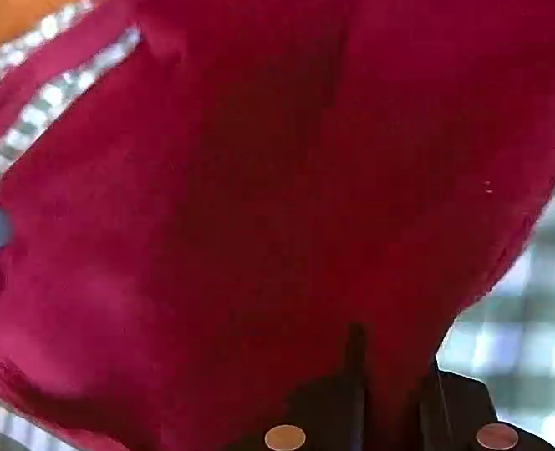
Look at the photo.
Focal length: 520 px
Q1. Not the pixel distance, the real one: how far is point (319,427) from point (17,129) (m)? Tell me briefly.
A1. The distance of point (319,427) from point (17,129) is about 0.523 meters.

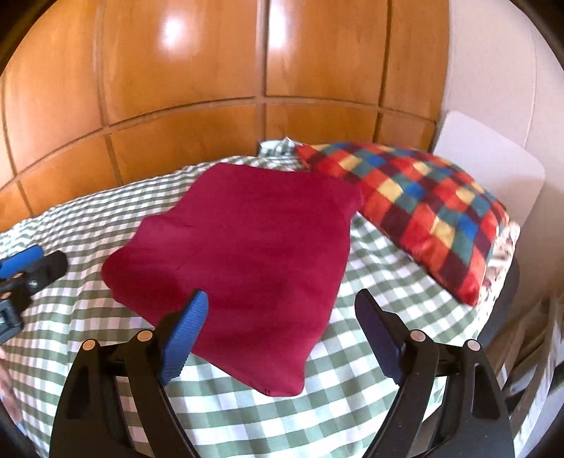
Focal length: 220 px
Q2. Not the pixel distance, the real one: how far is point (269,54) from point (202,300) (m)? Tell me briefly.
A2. The distance of point (269,54) from point (202,300) is about 0.529 meters.

